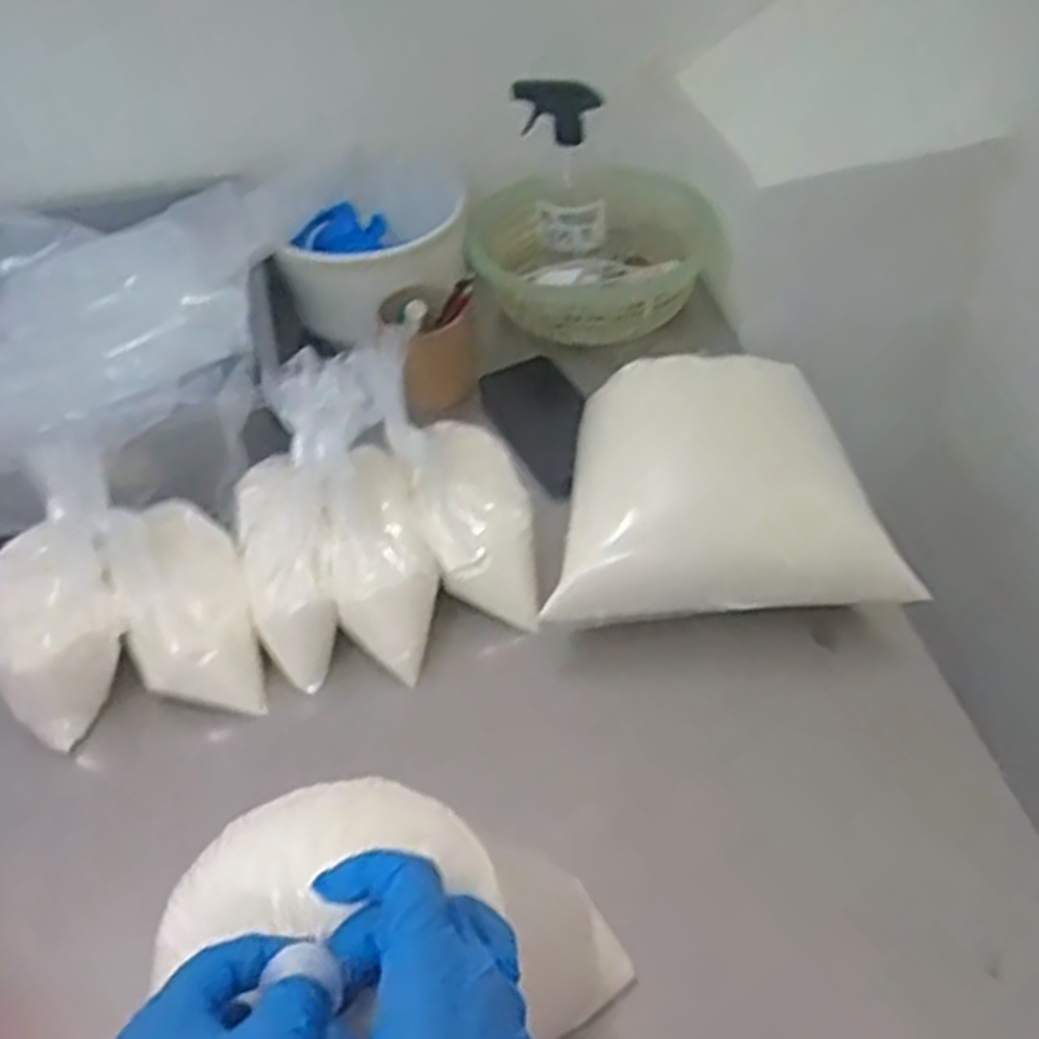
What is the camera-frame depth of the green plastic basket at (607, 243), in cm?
109.7
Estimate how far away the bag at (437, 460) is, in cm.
81.3
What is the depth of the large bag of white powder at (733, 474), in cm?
81.2
